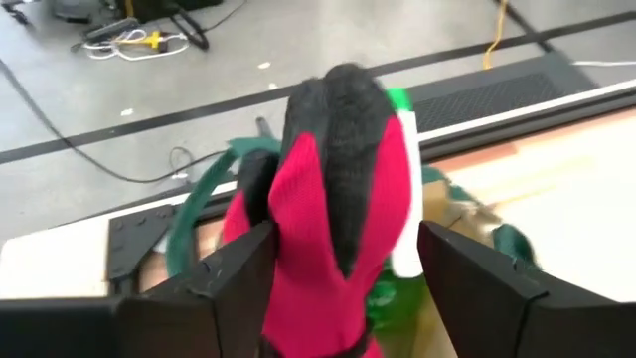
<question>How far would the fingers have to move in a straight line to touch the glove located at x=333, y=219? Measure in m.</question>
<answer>0.011 m</answer>
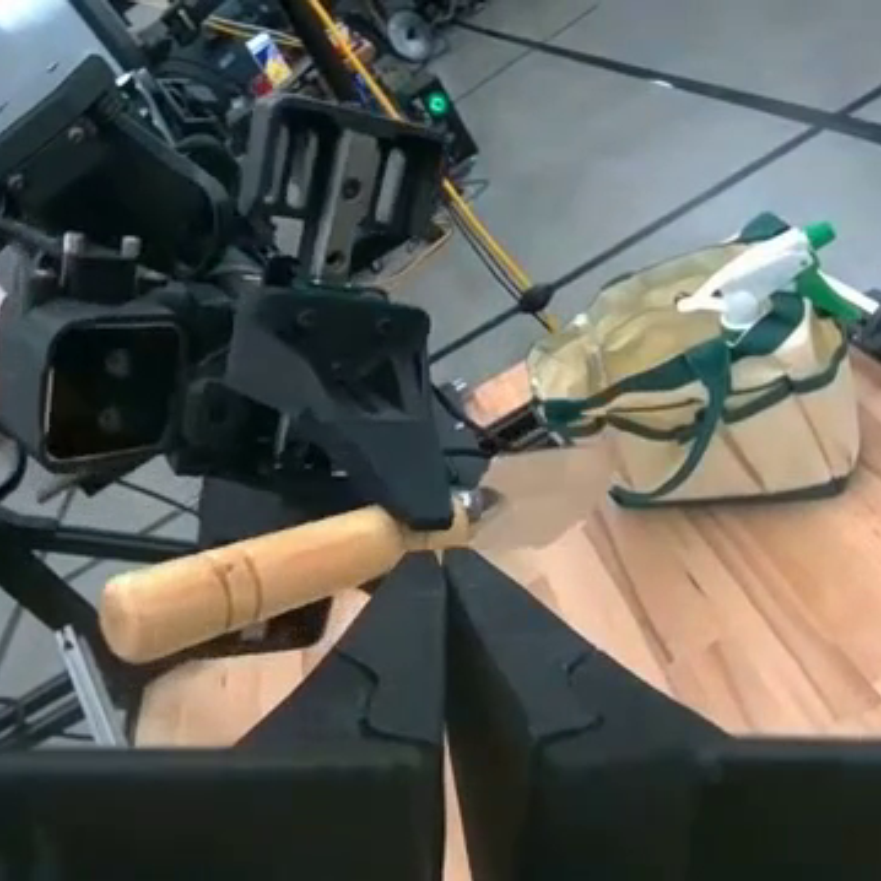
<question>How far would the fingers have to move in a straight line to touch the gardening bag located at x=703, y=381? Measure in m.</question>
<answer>0.426 m</answer>
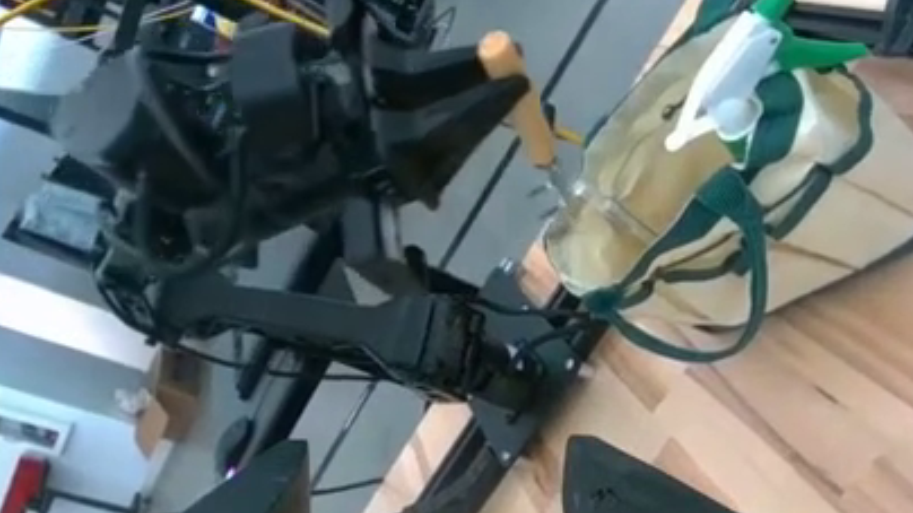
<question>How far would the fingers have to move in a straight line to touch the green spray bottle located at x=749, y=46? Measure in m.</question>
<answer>0.370 m</answer>
